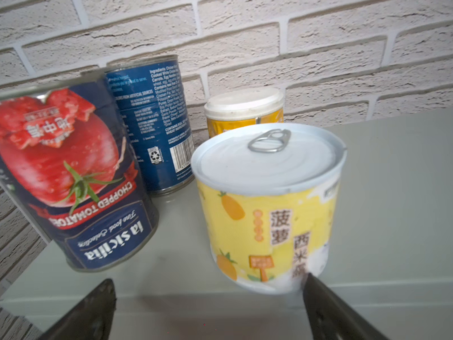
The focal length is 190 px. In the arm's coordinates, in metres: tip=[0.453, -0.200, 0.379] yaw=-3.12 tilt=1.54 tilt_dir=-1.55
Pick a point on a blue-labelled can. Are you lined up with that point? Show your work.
Blue-labelled can: pixel (146, 85)
Spot straight below the gripper: (213, 306)
Offset right in the image ≈ -0.036 m
Offset up in the image ≈ 0.106 m
Image right, in the arm's axes = (cos(yaw), sin(yaw)) = (cos(-3.12), sin(-3.12)) = (-1.000, -0.022)
Image up, in the arm's axes = (-sin(yaw), cos(yaw)) = (0.022, -1.000)
Move = offset right × image right + offset up × image up = -0.036 × (-1.000, -0.022) + 0.106 × (0.022, -1.000) = (0.038, -0.105) m
Target = tip + move = (0.453, -0.200) + (0.038, -0.105) = (0.491, -0.305) m
Length of the move = √(0.038² + (-0.105)²) = 0.112 m
Lined up (within 0.02 m)? 0.112 ≥ 0.02, so no
